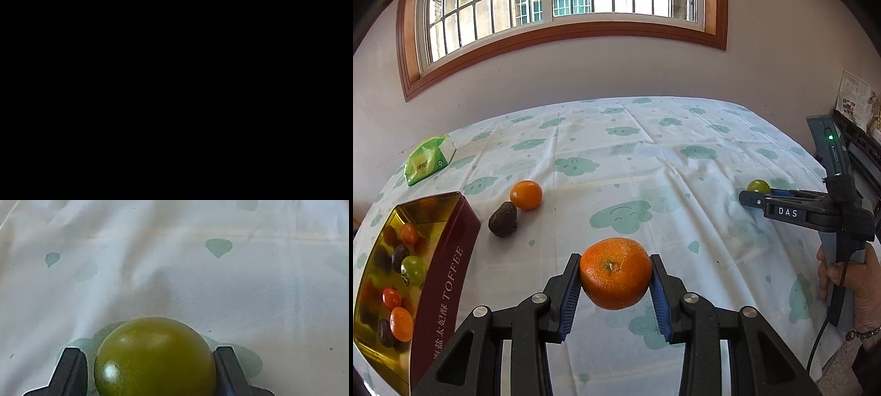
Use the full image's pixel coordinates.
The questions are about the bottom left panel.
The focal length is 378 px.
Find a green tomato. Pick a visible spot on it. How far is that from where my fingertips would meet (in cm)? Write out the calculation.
Where the fingertips would meet: at (149, 364), depth ≈ 12.9 cm
Green tomato: at (154, 372), depth ≈ 9.8 cm
Forward = object depth - fingertip depth = 9.8 - 12.9 = -3.1 cm
Right of the fingertips ≈ 0.1 cm
Down from the fingertips ≈ -0.6 cm
Distance = √(forward² + right² + down²) = √((-3.1)² + 0.1² + (-0.6)²) = 3.2 cm
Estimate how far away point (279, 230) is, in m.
0.165
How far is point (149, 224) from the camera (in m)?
0.179
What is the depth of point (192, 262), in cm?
16.0
